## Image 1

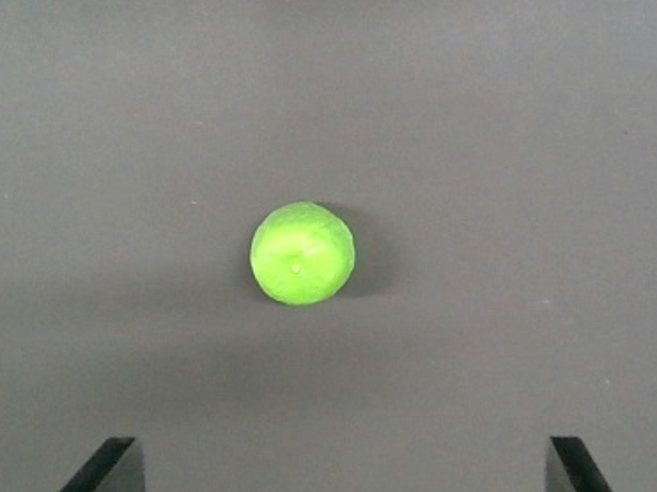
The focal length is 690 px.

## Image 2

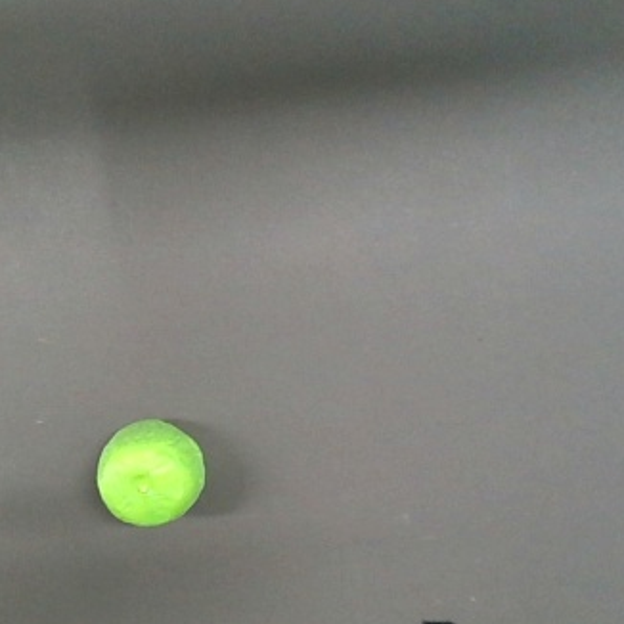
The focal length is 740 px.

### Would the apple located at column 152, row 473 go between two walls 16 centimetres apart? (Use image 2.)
Yes.

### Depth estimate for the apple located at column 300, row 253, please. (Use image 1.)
47.8 centimetres.

